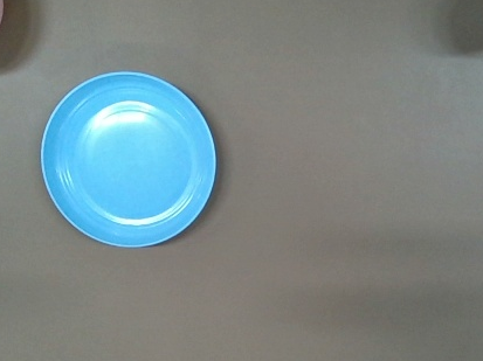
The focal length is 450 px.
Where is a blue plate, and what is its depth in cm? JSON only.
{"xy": [128, 151], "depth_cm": 53.3}
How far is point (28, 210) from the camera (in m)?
0.55
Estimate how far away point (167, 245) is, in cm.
55.6
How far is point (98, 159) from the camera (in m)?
0.54
